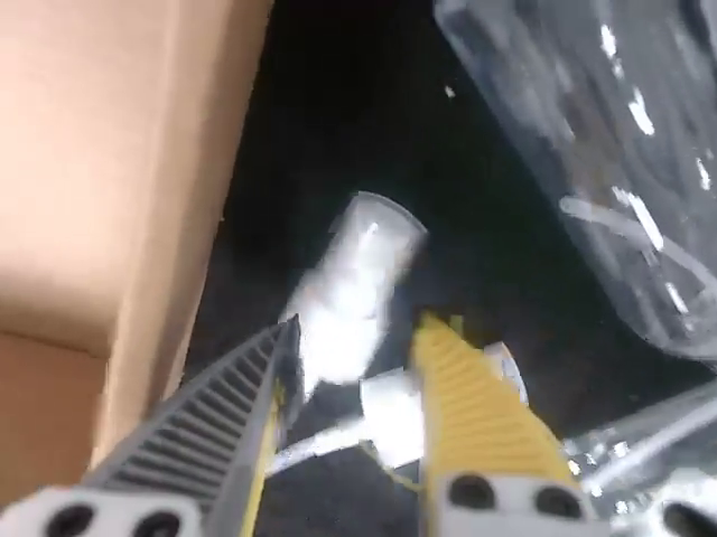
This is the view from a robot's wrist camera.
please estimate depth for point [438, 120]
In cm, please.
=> 12.1cm.
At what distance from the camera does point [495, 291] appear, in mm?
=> 140mm.
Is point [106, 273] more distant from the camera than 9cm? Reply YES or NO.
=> YES.
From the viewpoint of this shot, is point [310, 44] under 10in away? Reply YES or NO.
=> YES.
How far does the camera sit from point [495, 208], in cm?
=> 13.0cm.
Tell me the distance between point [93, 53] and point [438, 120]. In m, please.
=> 0.082m.
